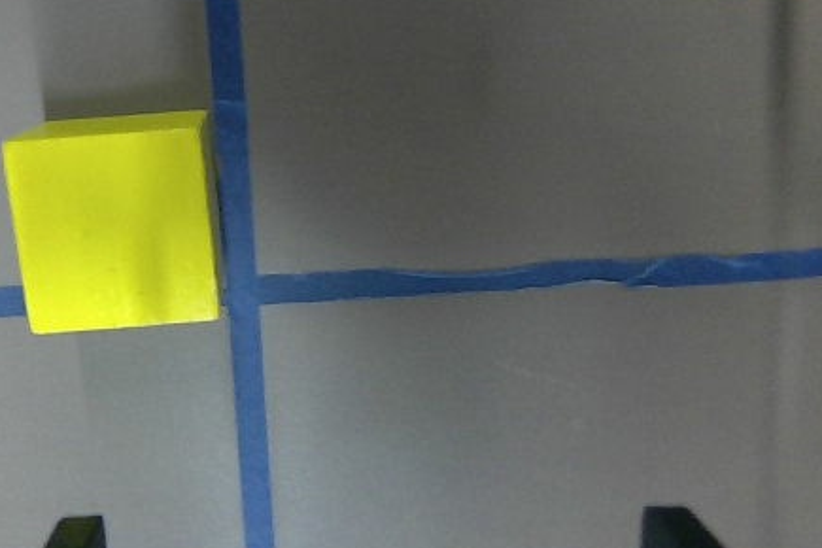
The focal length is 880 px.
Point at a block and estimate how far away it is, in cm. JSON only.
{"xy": [112, 195], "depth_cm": 22.2}
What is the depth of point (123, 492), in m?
0.29
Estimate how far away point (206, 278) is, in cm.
22.7
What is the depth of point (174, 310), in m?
0.23
